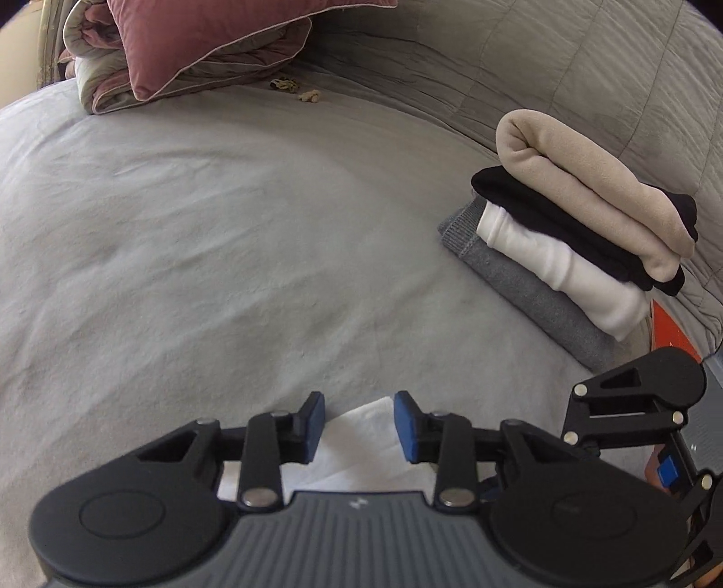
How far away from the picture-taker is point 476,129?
505 millimetres

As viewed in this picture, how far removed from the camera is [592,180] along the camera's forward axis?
7.66 inches

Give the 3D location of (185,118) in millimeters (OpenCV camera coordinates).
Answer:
(-242, -281, 367)

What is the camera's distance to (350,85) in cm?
56.5

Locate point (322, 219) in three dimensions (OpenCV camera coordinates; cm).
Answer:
(-3.0, -8.2, 27.0)

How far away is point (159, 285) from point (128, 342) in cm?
4.5

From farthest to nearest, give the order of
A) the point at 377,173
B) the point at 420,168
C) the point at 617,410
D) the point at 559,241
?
the point at 420,168 > the point at 377,173 > the point at 559,241 > the point at 617,410

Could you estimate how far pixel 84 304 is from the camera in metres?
0.162

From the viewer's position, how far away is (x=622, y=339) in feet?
0.732

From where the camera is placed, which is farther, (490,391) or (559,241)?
(559,241)

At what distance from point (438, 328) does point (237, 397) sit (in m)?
0.139

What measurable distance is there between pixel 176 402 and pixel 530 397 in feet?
0.727

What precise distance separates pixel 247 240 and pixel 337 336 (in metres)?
0.100

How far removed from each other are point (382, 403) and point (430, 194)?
257mm

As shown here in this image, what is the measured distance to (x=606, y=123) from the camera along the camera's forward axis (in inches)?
14.06

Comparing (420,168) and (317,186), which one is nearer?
(317,186)

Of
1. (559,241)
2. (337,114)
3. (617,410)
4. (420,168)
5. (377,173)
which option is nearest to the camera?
(617,410)

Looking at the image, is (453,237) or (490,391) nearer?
(490,391)

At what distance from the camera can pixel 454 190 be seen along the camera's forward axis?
37.3 centimetres

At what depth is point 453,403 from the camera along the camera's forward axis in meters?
0.193

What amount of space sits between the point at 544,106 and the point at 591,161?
0.349 meters

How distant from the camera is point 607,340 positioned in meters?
0.236

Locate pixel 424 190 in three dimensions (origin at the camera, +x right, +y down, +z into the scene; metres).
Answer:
(0.073, -0.142, 0.351)
